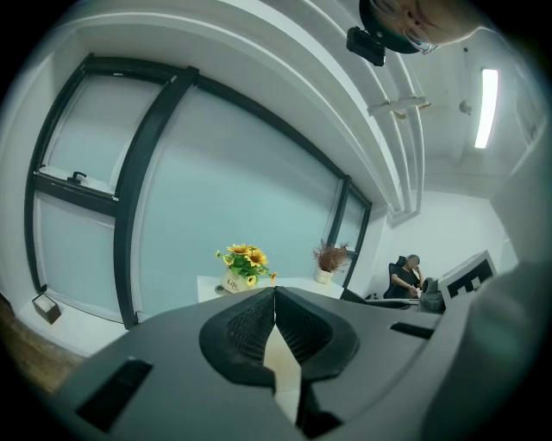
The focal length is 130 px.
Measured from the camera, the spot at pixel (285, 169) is 979 millimetres away.
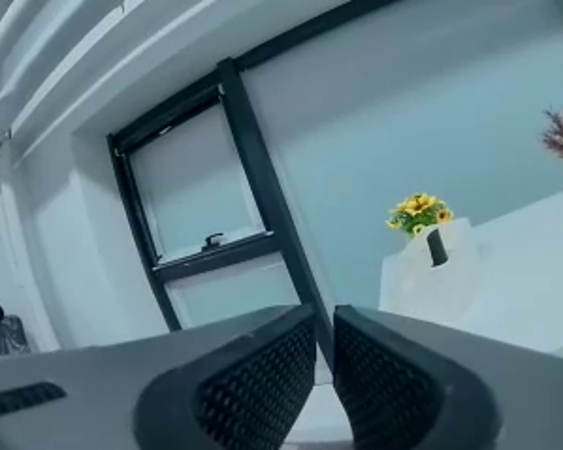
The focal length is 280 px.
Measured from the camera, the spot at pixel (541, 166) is 891 millimetres away.
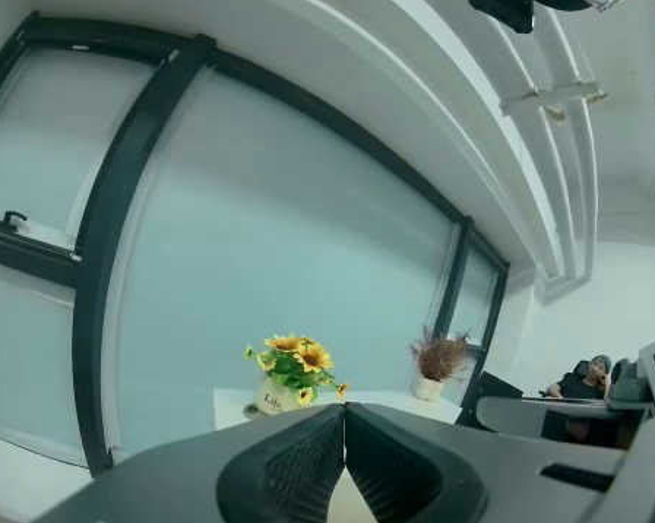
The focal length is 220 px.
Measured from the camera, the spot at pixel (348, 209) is 990 millimetres away.
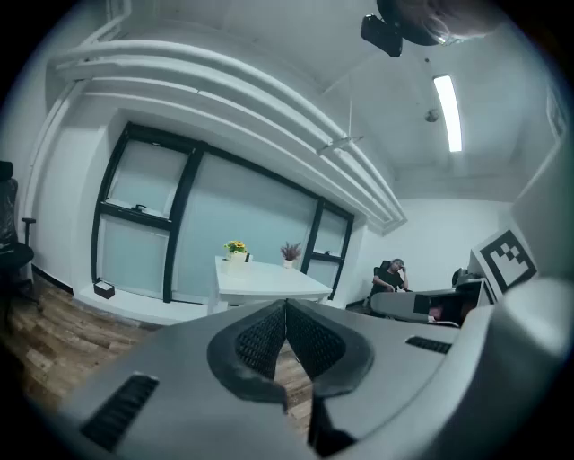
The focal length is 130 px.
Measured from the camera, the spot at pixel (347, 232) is 2422 millimetres away.
